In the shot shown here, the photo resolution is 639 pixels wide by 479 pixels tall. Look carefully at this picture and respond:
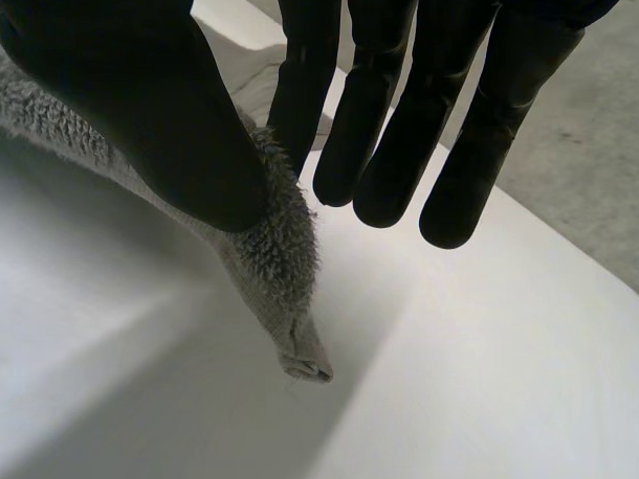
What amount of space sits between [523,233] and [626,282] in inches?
8.34

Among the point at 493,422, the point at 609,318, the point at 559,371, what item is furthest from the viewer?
the point at 609,318

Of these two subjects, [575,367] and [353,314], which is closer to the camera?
[353,314]

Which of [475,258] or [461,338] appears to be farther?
[475,258]

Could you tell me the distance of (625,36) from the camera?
1.608 feet

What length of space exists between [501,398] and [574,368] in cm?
10.9

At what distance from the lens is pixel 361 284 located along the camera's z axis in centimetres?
25.6

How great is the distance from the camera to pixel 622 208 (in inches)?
21.71

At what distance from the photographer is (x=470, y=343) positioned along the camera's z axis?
0.266 metres

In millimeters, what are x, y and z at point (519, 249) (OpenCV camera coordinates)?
(216, 11, 444)

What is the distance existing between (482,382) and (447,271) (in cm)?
9.3

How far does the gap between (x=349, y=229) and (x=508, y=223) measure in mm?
296

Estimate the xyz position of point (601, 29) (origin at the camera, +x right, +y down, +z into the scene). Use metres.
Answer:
(0.346, -0.257, 0.498)

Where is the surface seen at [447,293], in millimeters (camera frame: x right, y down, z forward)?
(91, 38, 293)

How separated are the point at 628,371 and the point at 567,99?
13.99 inches

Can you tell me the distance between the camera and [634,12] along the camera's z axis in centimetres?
47.9

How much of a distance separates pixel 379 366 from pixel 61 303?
148 millimetres

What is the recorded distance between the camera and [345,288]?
24.6 centimetres

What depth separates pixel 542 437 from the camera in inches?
9.35

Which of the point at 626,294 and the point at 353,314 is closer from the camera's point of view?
the point at 353,314

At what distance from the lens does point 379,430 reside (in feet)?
0.616

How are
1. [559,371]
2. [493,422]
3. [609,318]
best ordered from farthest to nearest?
[609,318], [559,371], [493,422]

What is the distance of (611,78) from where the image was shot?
20.09 inches
